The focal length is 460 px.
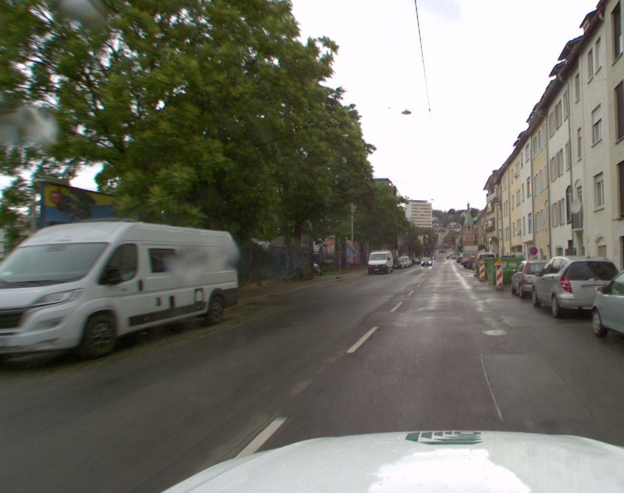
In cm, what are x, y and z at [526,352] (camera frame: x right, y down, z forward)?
(347, 171, 686)

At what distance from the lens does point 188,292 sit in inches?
465

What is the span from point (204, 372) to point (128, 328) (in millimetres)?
3207

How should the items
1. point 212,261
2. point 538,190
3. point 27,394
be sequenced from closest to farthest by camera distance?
1. point 27,394
2. point 212,261
3. point 538,190

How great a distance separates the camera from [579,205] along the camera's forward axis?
22854 mm

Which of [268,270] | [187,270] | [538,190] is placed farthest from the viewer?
[538,190]

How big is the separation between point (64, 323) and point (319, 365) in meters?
4.24

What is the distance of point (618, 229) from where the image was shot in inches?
670

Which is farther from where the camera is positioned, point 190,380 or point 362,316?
point 362,316

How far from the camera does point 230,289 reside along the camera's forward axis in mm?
13854

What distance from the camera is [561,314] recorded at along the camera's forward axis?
1027 cm

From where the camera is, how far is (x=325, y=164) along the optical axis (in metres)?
17.6

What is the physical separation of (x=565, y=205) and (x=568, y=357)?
949 inches

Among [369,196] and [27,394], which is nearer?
[27,394]

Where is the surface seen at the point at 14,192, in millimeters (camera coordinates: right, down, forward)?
(-9082, -1691, 18049)

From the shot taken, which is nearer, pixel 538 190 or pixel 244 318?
pixel 244 318

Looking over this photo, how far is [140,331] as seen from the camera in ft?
34.3

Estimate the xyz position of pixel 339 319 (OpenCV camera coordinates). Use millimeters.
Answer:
(774, 1854, 12031)

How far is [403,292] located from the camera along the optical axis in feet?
63.5

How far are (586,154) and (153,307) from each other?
21654mm

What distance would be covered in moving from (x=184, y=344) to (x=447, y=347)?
5240 millimetres

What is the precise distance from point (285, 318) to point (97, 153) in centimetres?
640

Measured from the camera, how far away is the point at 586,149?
21839mm
